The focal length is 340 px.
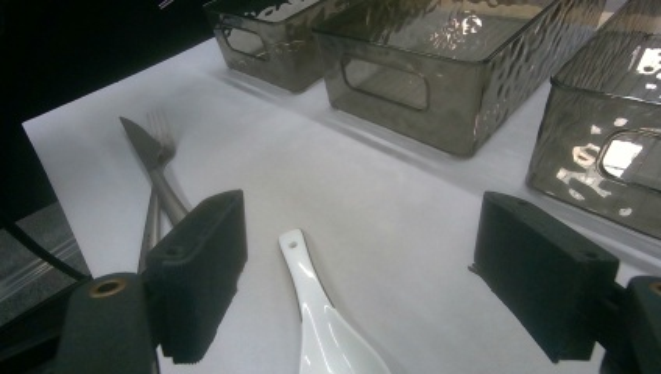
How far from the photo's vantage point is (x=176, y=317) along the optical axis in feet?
0.218

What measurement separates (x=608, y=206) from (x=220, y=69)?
431 mm

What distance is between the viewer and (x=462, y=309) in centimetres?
17.7

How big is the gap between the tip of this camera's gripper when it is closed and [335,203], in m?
0.133

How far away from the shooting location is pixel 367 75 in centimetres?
27.0

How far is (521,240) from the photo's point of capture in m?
0.079

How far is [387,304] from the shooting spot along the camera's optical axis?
186 mm

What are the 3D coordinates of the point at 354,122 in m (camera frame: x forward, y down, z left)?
(0.312, -0.060, -0.023)

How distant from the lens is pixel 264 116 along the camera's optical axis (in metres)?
0.347

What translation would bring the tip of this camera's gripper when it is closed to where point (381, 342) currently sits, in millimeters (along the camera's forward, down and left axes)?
(60, 72, -17)

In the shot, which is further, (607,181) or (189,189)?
(189,189)

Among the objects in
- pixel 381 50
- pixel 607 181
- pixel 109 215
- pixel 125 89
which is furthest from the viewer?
pixel 125 89

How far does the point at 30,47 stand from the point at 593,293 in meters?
1.188

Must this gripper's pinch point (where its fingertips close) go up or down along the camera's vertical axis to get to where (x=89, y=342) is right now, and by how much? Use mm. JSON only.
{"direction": "down", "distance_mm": 16}

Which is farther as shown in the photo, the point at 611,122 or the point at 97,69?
the point at 97,69

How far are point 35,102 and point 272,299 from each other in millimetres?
1114

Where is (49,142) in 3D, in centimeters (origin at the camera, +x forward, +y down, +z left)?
(38.7, -5.1, 32.3)

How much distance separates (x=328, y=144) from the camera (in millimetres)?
297

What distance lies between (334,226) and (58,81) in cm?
105.2

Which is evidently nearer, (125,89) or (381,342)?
(381,342)

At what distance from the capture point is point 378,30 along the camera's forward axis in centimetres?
34.2

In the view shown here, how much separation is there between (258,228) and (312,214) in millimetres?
40

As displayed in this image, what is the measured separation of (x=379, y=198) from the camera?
0.241 meters

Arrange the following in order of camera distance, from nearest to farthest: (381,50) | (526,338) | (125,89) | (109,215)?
1. (526,338)
2. (381,50)
3. (109,215)
4. (125,89)

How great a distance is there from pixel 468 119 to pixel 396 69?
0.062m

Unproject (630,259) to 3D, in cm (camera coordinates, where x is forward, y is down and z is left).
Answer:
(17.9, 3.8, -16.0)

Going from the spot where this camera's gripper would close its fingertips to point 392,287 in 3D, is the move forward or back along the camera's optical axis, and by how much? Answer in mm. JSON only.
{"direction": "forward", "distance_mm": 80}
